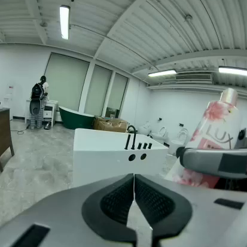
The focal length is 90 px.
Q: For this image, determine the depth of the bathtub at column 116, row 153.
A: 1.02 meters
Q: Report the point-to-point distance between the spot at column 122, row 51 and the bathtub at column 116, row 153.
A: 3.29 meters
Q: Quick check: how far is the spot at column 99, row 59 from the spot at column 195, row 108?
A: 4.22 meters
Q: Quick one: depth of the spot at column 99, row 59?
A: 3.19 meters
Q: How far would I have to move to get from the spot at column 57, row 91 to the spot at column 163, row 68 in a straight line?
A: 4.11 meters
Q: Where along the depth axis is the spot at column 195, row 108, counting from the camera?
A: 2.84 meters
